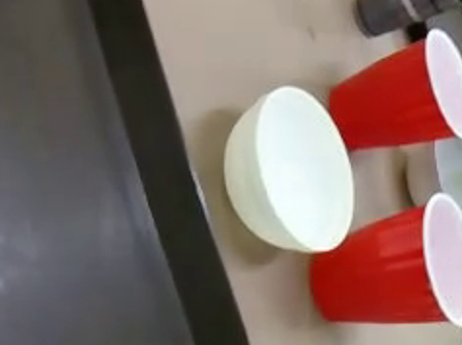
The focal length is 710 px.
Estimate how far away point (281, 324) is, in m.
0.493
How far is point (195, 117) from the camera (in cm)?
45.2
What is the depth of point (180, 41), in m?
0.452
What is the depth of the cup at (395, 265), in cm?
50.8
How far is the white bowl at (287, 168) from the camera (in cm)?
46.3
